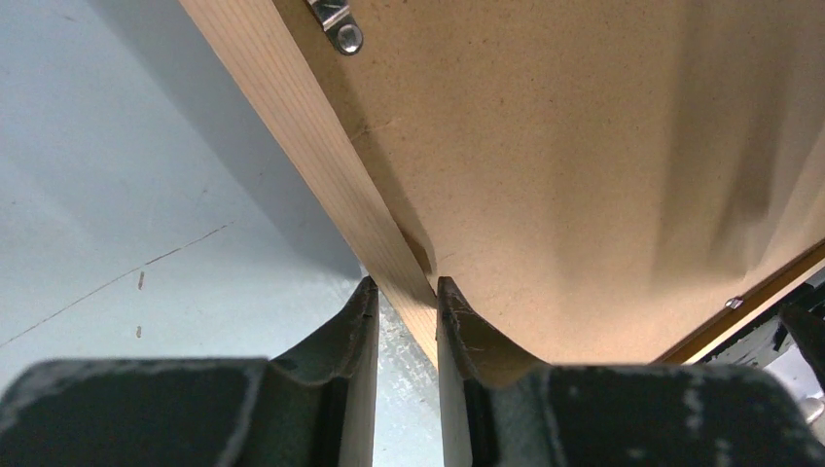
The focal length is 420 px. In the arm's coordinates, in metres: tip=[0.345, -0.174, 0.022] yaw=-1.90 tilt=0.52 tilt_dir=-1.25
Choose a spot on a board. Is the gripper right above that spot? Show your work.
Board: pixel (584, 175)
Spot straight below the gripper: (409, 284)
Offset right in the image ≈ 0.081 m
Offset up in the image ≈ 0.025 m
Image right, in the arm's axes = (cos(yaw), sin(yaw)) = (cos(-1.90), sin(-1.90)) = (-0.323, -0.946)
Image up, in the arm's axes = (-sin(yaw), cos(yaw)) = (0.946, -0.323)
Move = offset right × image right + offset up × image up = 0.081 × (-0.323, -0.946) + 0.025 × (0.946, -0.323) = (-0.003, -0.085) m
Goal = tip + move = (0.345, -0.174) + (-0.003, -0.085) = (0.342, -0.259) m
Distance to move = √((-0.003)² + (-0.085)²) = 0.085 m
Lined up (within 0.02 m)? 0.085 ≥ 0.02, so no
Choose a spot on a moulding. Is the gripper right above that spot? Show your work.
Moulding: pixel (311, 146)
Spot straight below the gripper: (409, 284)
Offset right in the image ≈ -0.028 m
Offset up in the image ≈ 0.056 m
Image right, in the arm's axes = (cos(yaw), sin(yaw)) = (cos(-1.90), sin(-1.90)) = (-0.323, -0.946)
Image up, in the arm's axes = (-sin(yaw), cos(yaw)) = (0.946, -0.323)
Move = offset right × image right + offset up × image up = -0.028 × (-0.323, -0.946) + 0.056 × (0.946, -0.323) = (0.062, 0.008) m
Goal = tip + move = (0.345, -0.174) + (0.062, 0.008) = (0.407, -0.166) m
Distance to move = √(0.062² + 0.008²) = 0.063 m
Lined up (within 0.02 m)? 0.063 ≥ 0.02, so no
